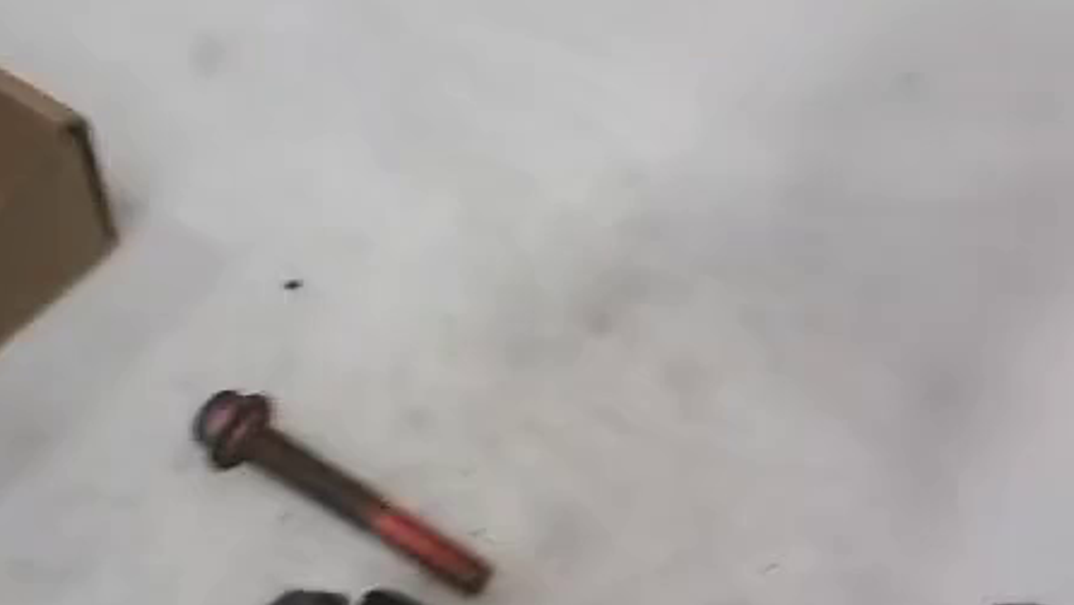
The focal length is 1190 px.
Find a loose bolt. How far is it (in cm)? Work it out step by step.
Position in the image: (340, 495)
Edges: (199, 409), (483, 556)
Apparent size = sqrt((483 - 199)^2 + (556 - 409)^2) = 320 px
True size: about 7.3 cm
Depth = focal length * true size / apparent size = 1190 * 7.3 / 320 = 27.1 cm
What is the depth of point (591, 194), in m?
0.349
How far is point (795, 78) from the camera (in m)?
0.398
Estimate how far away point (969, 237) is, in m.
0.359
